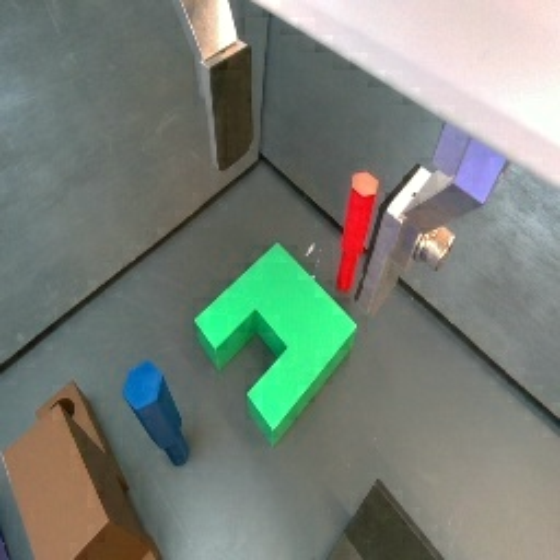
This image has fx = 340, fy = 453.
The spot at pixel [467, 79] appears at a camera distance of 0.063 metres.
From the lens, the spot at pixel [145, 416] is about 0.196 metres away.
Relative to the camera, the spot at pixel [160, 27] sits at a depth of 0.356 metres.
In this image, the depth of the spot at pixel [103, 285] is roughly 0.348 metres.
